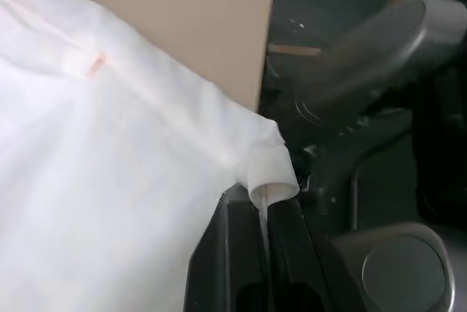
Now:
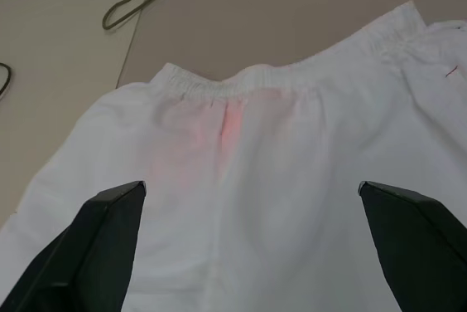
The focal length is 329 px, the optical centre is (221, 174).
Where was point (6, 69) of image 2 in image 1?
out of view
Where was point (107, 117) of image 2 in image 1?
out of view
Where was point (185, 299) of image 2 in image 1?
out of view
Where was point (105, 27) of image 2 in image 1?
out of view
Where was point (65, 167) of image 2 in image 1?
out of view
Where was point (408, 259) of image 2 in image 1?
on the gripper
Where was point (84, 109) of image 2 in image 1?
out of view
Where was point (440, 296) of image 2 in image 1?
on the gripper
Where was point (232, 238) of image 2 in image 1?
out of view
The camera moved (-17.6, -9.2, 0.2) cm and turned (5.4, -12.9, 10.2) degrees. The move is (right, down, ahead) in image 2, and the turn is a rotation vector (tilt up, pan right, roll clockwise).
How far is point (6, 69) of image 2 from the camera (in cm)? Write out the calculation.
In image 1: out of view, so can't triangulate
Depth: about 46.3 cm
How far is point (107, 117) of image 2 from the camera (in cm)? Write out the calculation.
In image 1: out of view, so can't triangulate
Depth: about 30.4 cm
